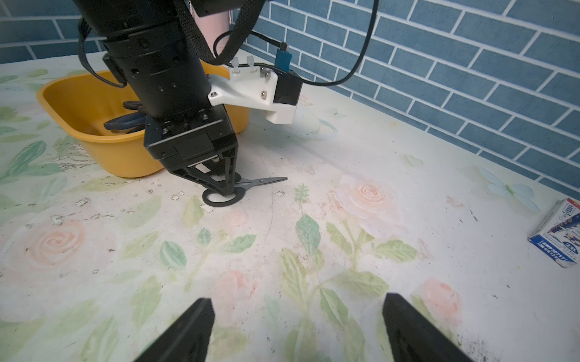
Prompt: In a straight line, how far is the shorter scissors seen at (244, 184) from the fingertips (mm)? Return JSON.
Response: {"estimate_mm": 210}

